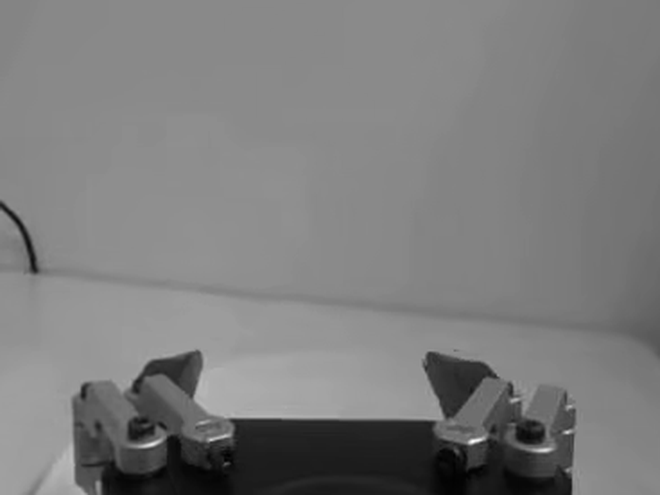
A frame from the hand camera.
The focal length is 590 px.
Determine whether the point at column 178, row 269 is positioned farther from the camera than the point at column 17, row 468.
yes

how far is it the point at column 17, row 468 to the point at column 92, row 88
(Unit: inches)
about 15.3 in

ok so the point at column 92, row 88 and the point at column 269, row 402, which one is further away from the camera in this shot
the point at column 92, row 88

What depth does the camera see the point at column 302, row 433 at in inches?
about 6.4 in

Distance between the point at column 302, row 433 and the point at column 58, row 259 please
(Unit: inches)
about 21.7 in

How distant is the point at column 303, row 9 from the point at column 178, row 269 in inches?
about 11.6 in

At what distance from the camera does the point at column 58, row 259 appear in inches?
about 24.7 in

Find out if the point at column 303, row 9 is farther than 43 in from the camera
no

